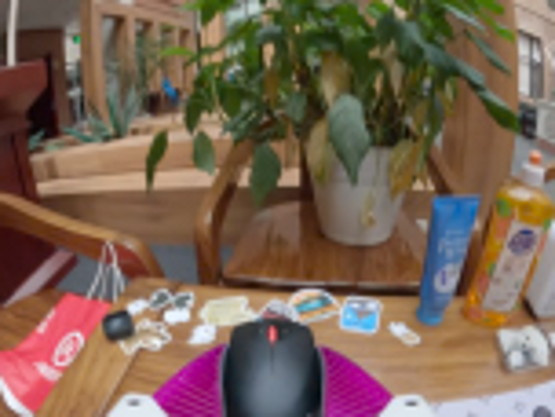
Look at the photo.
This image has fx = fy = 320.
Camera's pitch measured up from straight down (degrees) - 66°
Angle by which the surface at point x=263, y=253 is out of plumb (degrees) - 89°
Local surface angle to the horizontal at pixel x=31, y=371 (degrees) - 26°
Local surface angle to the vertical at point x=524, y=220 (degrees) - 1°
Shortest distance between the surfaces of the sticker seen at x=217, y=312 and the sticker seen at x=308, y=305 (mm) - 50 mm
